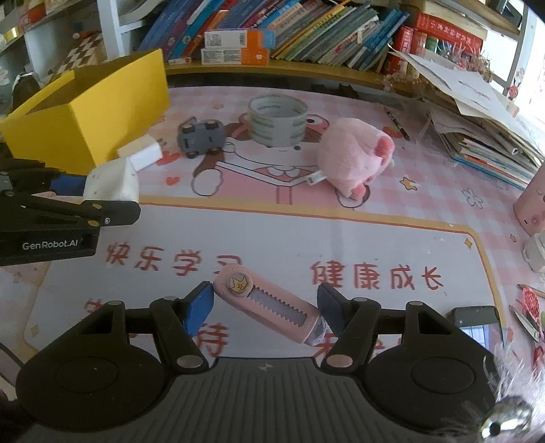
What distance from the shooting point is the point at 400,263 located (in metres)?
0.218

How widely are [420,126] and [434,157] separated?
10.8 centimetres

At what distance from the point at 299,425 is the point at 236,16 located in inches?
24.68

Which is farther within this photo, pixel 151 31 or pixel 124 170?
pixel 151 31

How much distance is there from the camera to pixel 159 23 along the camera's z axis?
16.54 inches

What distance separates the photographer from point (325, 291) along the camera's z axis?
4.81 inches

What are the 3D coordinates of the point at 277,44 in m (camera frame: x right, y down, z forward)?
(0.031, -0.405, 0.460)

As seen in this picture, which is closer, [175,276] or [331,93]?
[175,276]

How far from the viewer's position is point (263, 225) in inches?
9.58

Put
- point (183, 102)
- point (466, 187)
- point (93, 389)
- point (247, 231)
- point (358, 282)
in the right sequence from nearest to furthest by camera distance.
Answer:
1. point (93, 389)
2. point (358, 282)
3. point (247, 231)
4. point (466, 187)
5. point (183, 102)

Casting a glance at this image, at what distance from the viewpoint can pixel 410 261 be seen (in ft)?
0.718

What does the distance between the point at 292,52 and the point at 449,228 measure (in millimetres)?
479

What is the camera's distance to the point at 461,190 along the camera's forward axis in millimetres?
293

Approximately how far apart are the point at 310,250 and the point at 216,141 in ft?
0.591

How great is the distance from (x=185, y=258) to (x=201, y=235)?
1.09 inches

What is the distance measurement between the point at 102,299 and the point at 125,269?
3.6 centimetres

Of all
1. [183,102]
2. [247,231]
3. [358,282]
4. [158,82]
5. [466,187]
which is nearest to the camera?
[358,282]

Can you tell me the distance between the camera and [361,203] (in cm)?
26.5

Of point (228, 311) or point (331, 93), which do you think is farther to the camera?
point (331, 93)

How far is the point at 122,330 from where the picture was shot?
0.065 meters

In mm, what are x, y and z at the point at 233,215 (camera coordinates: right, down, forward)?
(-29, -11, 250)

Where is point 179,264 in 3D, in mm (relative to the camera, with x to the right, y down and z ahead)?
(-74, 33, 214)

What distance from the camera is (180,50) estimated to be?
47.8 centimetres
